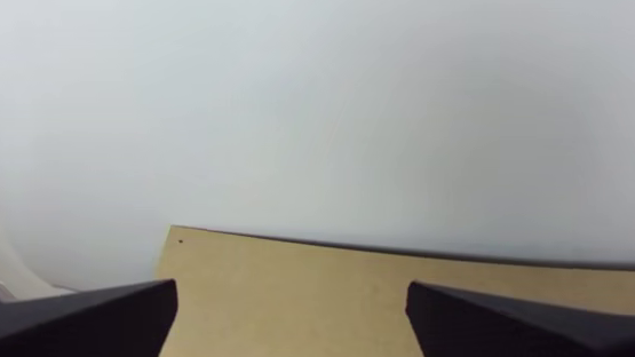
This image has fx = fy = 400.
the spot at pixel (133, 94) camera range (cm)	41
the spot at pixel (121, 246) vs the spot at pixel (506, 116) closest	spot at pixel (506, 116)
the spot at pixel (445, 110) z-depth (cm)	41
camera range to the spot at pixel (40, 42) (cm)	35
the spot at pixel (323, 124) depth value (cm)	43
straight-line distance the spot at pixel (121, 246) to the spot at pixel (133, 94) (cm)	34
